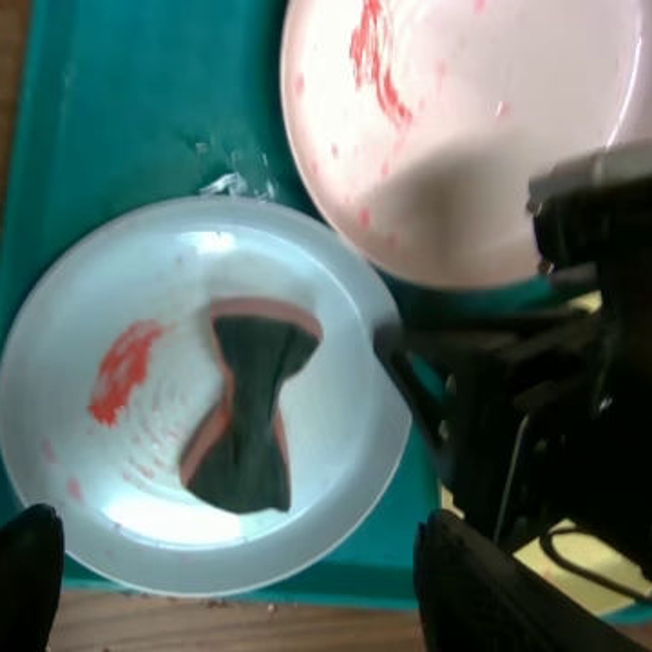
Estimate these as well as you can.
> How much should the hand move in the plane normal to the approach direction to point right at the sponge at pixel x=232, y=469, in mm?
Go 3 millimetres to the left and 95 millimetres down.
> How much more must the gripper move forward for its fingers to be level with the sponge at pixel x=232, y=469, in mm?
Still 130 millimetres.
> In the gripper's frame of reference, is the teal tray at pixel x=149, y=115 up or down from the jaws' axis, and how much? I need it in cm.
The gripper should go 4.4 centimetres up.
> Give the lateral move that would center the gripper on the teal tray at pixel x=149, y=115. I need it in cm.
It comes to 3.8 centimetres to the left.
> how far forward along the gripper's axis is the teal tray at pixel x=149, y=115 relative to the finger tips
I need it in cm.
Still 19.0 centimetres.
